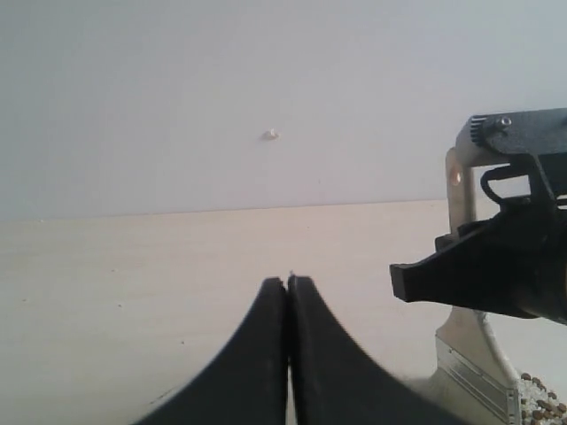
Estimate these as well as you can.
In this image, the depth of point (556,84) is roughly 721 millimeters.
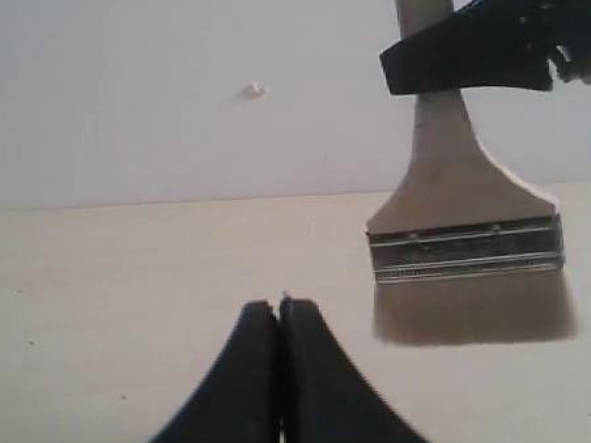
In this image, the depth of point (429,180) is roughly 221 millimeters.
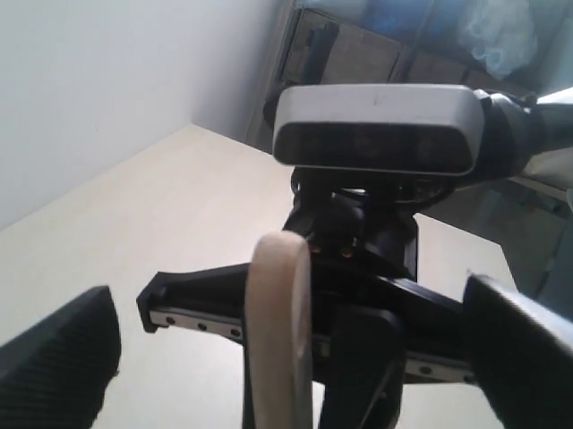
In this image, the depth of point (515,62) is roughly 2842 millimeters.
